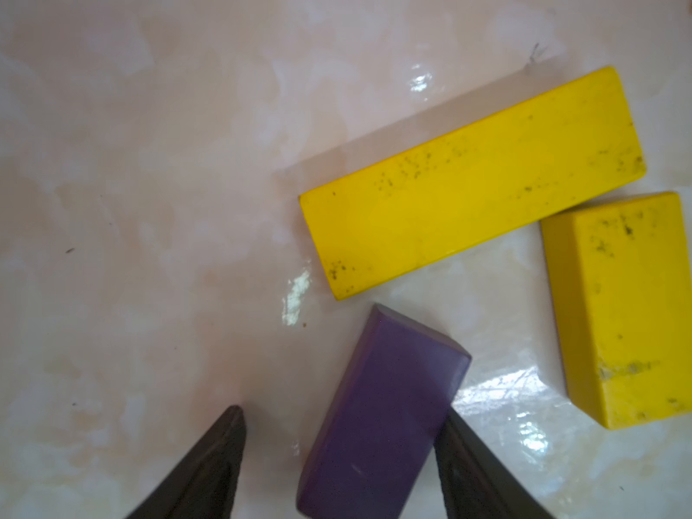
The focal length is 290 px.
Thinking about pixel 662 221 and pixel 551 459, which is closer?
pixel 662 221

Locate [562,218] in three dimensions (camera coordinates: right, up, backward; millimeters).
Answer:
(62, 11, -84)

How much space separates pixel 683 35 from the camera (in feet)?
0.294

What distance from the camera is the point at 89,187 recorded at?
3.56 inches

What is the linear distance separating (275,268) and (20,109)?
92 mm

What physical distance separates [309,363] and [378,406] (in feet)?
0.088

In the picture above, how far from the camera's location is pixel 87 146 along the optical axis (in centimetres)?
9.0

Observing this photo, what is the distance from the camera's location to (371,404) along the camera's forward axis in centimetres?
8.0

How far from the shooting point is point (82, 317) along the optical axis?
9.4 cm

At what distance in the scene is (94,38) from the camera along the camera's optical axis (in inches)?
3.44

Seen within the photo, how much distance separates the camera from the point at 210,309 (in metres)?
0.094

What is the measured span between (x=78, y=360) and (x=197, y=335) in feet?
0.132

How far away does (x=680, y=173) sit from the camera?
9.3cm

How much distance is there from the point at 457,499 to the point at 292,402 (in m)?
0.054

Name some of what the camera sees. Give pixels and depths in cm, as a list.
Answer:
- long yellow block (470, 180): 7.7 cm
- short yellow block (623, 309): 8.1 cm
- purple block (384, 405): 8.0 cm

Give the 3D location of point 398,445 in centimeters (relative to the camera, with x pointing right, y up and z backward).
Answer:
(1.4, -4.8, -8.1)
